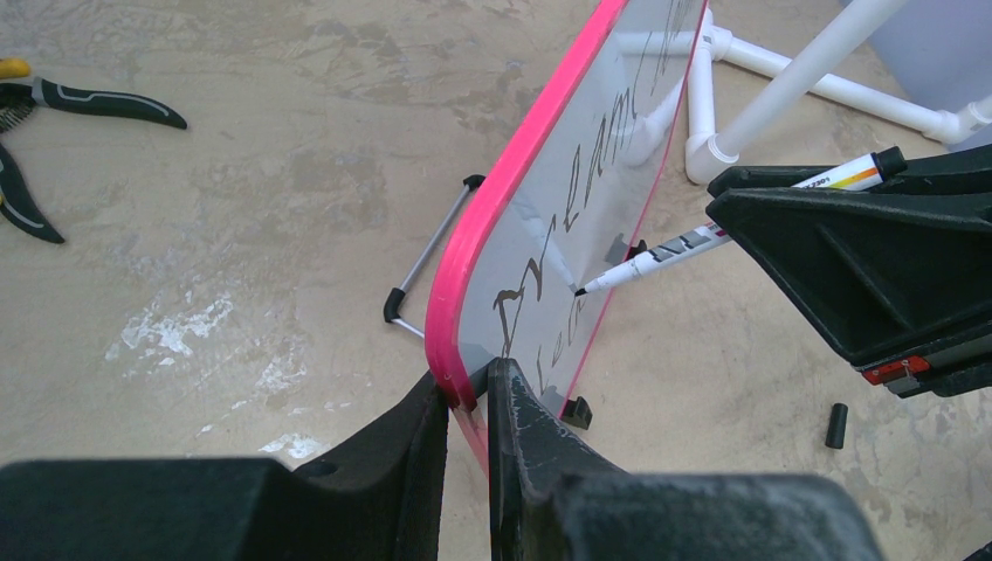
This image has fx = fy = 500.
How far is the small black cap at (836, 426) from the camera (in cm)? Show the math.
Physical size ≈ 4.0 cm
Opposite edges: (833, 448), (840, 403)
Size in the image = √((840 - 833)² + (448 - 403)²) = 46 px
Distance from the camera = focal length × physical size / size in the image = 500 × 4.0 / 46 = 43.5 cm
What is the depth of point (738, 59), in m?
0.58
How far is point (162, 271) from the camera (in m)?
0.35
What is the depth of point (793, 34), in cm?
65.7
